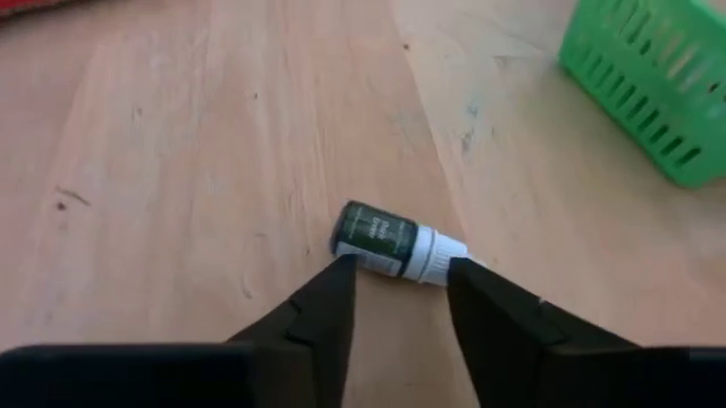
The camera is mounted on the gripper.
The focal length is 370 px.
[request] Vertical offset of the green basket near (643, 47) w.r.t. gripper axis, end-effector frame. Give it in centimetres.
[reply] Up 6 cm.
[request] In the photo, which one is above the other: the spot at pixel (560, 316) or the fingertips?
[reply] The fingertips.
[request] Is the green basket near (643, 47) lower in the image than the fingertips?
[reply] No.
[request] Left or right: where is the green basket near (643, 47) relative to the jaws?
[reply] Right.
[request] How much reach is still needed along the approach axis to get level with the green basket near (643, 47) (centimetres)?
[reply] 6 cm.
